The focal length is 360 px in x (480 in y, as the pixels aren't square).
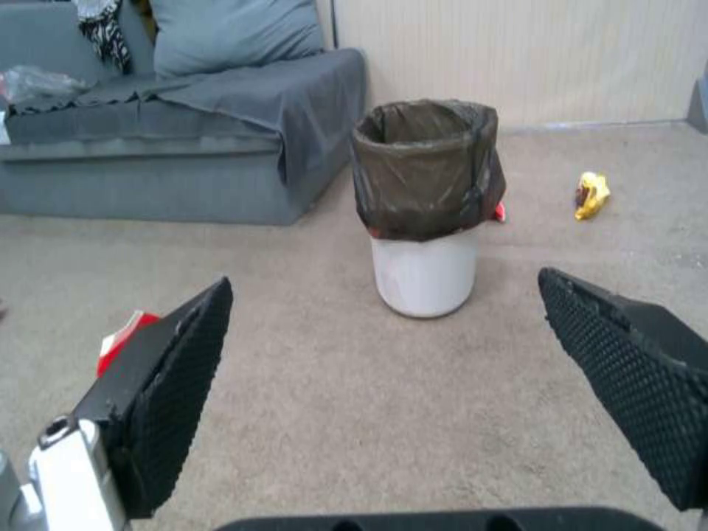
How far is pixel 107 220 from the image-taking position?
1241mm

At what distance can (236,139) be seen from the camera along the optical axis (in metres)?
0.95

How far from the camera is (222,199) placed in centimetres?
108.1

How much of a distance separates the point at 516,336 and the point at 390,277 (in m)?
0.23

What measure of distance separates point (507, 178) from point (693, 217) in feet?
1.44

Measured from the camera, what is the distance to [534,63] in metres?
1.38

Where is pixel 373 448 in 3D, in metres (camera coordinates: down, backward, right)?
(0.184, -0.491, 0.029)

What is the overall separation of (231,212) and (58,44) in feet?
3.47

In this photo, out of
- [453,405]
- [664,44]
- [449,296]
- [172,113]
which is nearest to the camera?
[453,405]

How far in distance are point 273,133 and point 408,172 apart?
0.47m

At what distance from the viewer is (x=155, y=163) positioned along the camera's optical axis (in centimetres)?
109.6

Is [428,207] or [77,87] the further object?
[77,87]

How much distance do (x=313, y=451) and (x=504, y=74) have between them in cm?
138.0

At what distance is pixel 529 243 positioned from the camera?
0.82 metres

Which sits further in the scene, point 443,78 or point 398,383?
point 443,78

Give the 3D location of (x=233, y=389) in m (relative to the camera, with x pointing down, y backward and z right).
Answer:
(0.151, -0.602, -0.199)

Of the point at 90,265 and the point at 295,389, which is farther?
the point at 90,265

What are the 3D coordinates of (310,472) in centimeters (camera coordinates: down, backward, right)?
(20.2, -47.8, -5.5)

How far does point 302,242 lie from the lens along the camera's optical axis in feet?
3.16

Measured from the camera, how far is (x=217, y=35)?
4.359 ft

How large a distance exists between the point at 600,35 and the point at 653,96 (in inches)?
10.56

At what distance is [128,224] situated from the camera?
1.17 m

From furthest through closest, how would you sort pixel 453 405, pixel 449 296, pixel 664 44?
pixel 664 44 > pixel 449 296 > pixel 453 405
